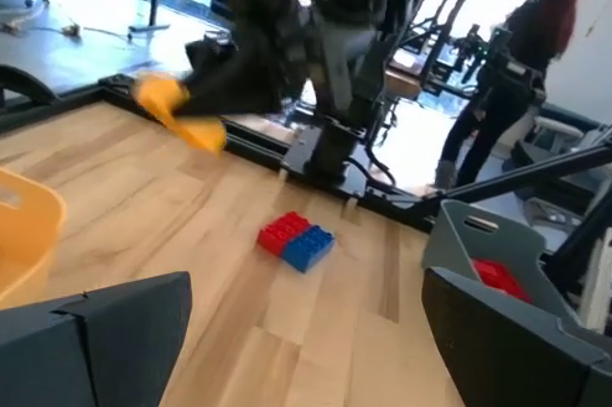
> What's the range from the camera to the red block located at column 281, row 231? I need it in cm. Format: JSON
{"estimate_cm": 44.0}
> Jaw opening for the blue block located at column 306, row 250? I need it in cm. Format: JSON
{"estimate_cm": 3.3}
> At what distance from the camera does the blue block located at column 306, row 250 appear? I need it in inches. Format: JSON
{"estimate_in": 16.6}
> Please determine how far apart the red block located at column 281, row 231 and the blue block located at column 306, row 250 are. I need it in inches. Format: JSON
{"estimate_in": 1.4}
